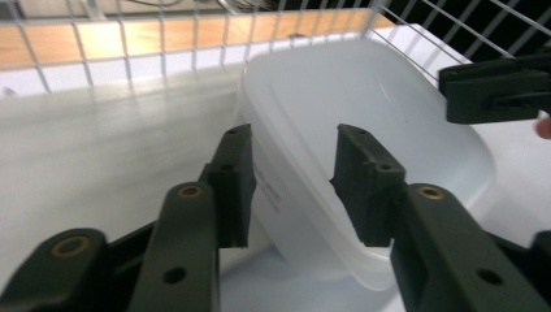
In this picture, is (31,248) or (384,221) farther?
(31,248)

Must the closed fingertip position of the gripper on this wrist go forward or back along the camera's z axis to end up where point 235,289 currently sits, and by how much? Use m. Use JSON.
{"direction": "forward", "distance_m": 0.038}

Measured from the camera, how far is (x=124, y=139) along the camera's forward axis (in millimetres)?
173

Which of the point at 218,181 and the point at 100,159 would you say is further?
the point at 100,159

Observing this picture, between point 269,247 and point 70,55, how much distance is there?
0.23 metres

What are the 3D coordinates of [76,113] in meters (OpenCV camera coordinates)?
(-0.126, -0.027, 0.176)

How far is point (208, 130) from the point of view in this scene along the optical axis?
0.20 metres

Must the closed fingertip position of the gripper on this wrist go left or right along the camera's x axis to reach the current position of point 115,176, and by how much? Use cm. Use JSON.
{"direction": "left", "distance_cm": 9.9}

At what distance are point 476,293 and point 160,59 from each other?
0.854ft

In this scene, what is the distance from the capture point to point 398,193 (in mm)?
75

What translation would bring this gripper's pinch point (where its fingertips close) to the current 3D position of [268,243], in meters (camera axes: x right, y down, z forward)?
(-0.014, 0.047, 0.047)

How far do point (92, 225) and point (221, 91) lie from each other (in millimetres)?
133

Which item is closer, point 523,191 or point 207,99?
point 207,99

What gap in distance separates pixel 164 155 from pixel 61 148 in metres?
0.06

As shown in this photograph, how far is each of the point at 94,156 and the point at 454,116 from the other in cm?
20.6

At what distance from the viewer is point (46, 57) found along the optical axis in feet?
0.73

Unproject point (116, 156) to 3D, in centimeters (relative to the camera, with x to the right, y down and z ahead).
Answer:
(-9.3, 0.0, 16.4)

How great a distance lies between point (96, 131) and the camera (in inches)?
6.74

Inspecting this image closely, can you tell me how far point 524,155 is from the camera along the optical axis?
12.39 inches

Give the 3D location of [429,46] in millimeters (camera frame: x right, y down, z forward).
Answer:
(245, -175, 446)

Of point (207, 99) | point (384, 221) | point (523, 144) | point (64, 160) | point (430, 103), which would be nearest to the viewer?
point (384, 221)

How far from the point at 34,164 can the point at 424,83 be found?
0.23 metres

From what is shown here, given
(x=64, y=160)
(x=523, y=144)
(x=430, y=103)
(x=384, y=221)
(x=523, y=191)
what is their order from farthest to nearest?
1. (x=523, y=144)
2. (x=523, y=191)
3. (x=430, y=103)
4. (x=64, y=160)
5. (x=384, y=221)

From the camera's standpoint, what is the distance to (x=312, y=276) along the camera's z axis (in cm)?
16.5

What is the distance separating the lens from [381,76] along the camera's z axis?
17.8 centimetres

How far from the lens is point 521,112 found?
146 mm

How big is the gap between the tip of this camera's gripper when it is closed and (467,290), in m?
0.07
